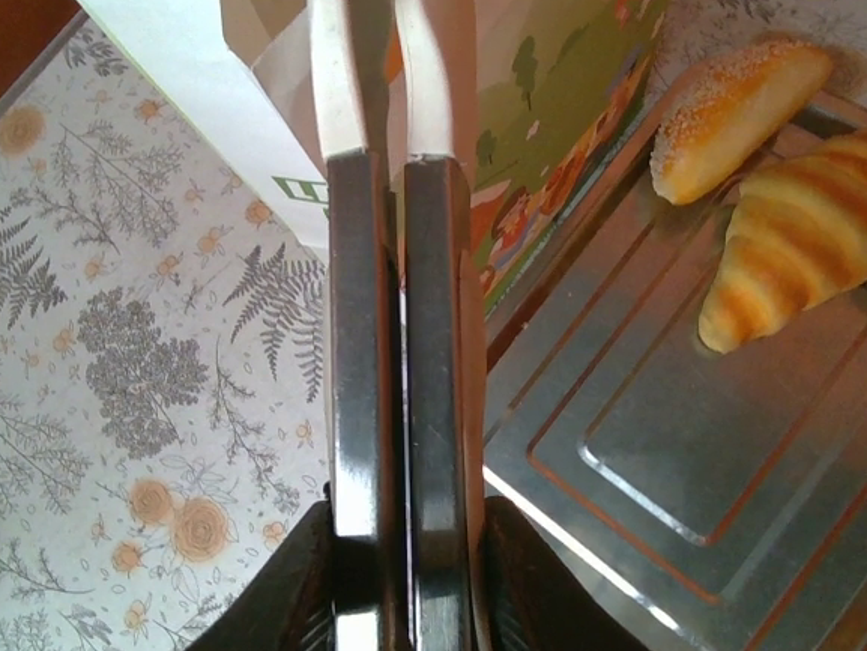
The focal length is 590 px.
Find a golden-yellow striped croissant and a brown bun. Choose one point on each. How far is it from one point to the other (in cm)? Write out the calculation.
Golden-yellow striped croissant: pixel (801, 236), depth ≈ 30.0 cm
Brown bun: pixel (750, 89), depth ≈ 30.9 cm
Difference in the image plane ≈ 8.3 cm
Depth difference = 30.9 − 30.0 = 0.9 cm
Straight-line distance = √(difference in the image plane² + depth difference²) = √(8.3² + 0.9²) = 8.3 cm
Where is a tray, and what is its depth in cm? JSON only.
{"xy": [706, 477], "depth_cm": 32.7}
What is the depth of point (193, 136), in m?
0.447
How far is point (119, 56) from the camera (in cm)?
48.0
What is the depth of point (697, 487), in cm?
32.6
